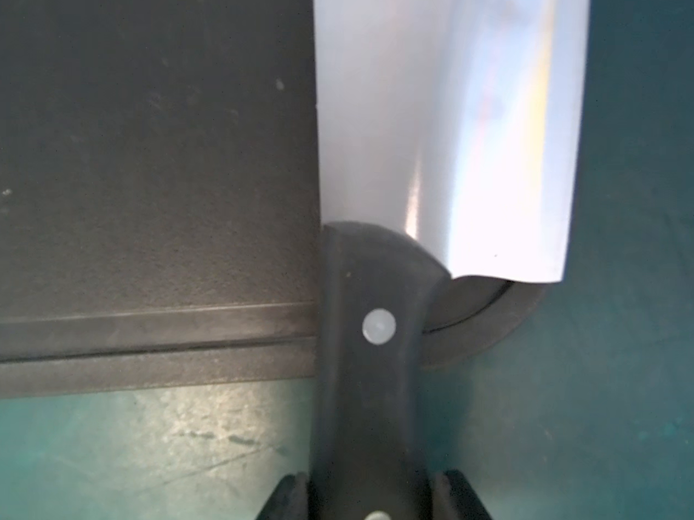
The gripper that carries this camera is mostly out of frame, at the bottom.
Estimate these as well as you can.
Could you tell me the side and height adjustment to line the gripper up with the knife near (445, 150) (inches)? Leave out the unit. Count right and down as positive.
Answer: 0.8, -3.1
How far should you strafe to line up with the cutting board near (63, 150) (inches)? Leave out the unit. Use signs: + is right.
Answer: -3.1
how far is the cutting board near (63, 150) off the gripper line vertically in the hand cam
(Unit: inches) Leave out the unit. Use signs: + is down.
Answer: -3.1
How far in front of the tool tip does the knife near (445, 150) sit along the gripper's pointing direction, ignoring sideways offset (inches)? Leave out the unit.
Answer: 1.2
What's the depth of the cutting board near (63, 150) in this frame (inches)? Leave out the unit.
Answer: 3.8
